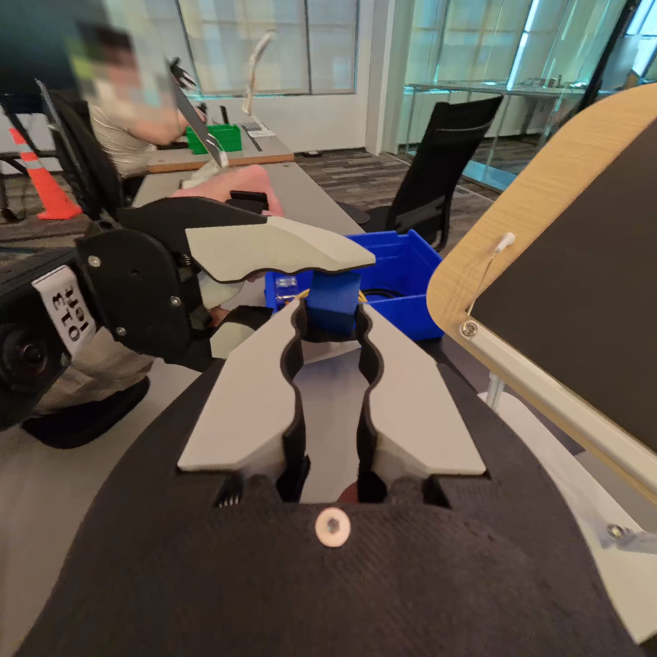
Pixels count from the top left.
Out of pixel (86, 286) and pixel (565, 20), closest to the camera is pixel (86, 286).
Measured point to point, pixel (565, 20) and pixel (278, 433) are 6.95 m apart.
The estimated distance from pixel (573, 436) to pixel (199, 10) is 5.21 m.
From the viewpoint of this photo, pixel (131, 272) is 0.15 m away.
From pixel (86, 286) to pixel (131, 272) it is 0.03 m.
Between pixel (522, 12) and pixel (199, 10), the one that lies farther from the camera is pixel (522, 12).
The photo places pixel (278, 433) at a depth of 0.07 m.
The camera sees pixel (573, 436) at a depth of 0.18 m.
